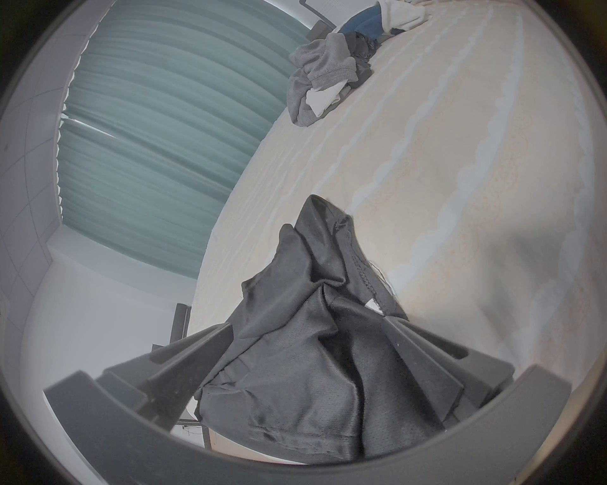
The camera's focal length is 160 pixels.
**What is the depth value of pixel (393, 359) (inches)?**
2.8

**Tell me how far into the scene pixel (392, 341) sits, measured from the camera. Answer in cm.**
7.6

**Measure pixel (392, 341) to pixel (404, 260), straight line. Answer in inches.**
2.0

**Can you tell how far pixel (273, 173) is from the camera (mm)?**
407

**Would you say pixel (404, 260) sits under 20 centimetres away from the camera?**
Yes

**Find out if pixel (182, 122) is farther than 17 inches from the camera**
Yes

